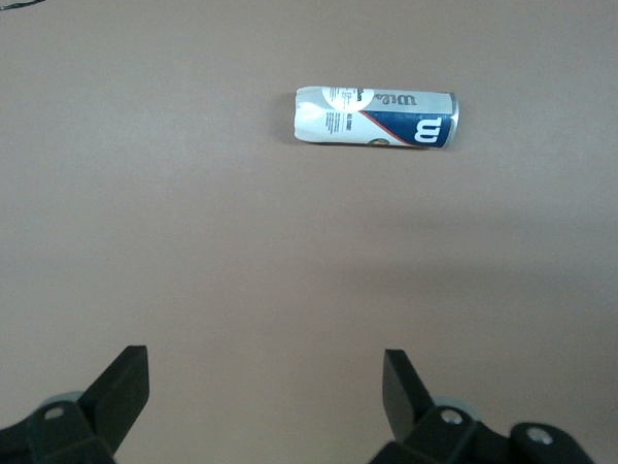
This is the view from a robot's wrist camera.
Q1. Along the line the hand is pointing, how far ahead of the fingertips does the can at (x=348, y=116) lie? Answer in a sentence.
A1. Moving straight along its axis, the tool tip reaches the level of the can at (x=348, y=116) after 37.6 centimeters.

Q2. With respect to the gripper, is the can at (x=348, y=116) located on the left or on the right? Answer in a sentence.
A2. To bring the tool in line with the can at (x=348, y=116), nudge it right.

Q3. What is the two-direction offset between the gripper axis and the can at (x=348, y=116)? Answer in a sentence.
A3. The sideways and vertical offset from the gripper's axis to the can at (x=348, y=116) is 8.4 centimeters right and 16.8 centimeters up.

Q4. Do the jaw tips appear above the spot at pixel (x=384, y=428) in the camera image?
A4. Yes.

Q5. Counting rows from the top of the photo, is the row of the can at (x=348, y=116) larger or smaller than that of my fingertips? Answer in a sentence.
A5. The row number is smaller for the can at (x=348, y=116).

